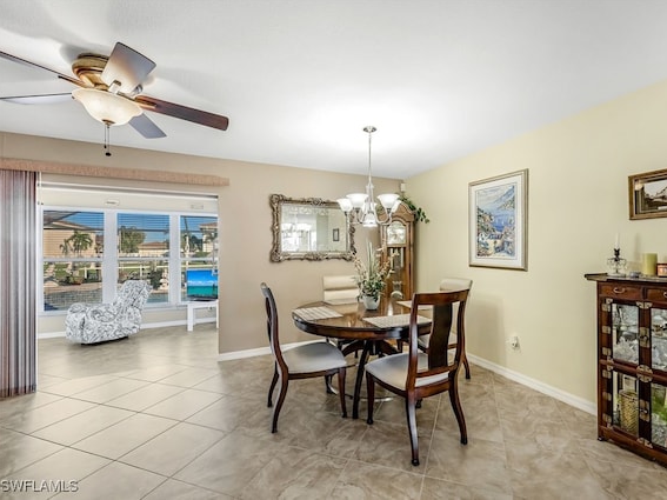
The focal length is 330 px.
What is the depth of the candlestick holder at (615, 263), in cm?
229.5
